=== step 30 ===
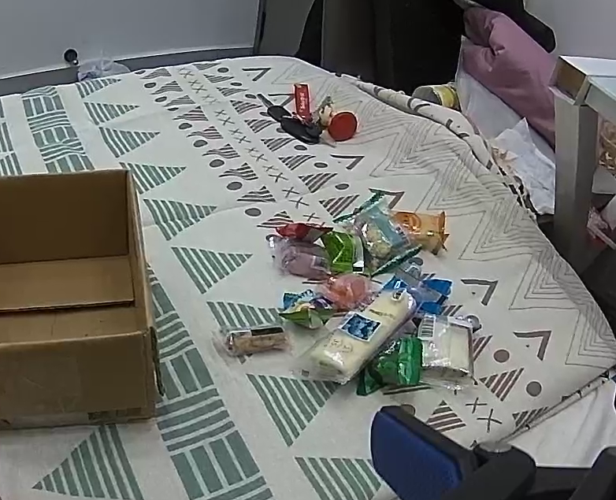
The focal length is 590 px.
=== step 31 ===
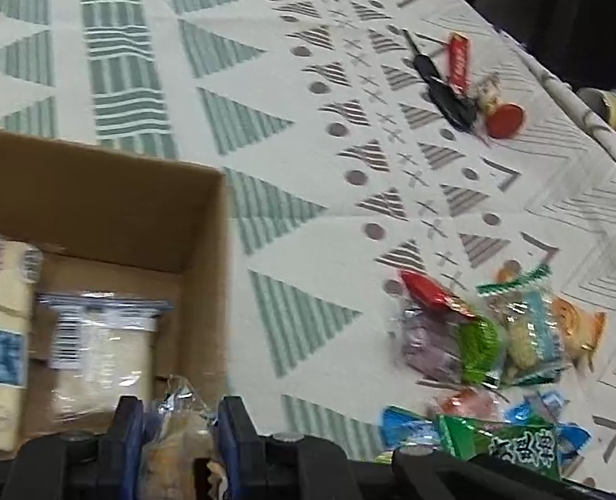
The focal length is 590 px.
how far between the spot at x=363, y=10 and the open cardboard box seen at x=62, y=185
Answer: About 42.4 cm
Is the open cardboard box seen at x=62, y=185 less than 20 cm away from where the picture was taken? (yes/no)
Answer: No
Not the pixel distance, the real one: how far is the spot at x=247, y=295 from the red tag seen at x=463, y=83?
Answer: About 34.6 cm
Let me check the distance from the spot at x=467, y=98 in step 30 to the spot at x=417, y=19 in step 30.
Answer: About 19.8 cm
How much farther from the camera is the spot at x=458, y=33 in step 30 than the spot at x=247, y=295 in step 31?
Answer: 64.8 cm
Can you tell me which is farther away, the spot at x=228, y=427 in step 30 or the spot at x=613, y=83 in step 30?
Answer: The spot at x=613, y=83 in step 30
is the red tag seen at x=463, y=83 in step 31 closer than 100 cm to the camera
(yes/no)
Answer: Yes
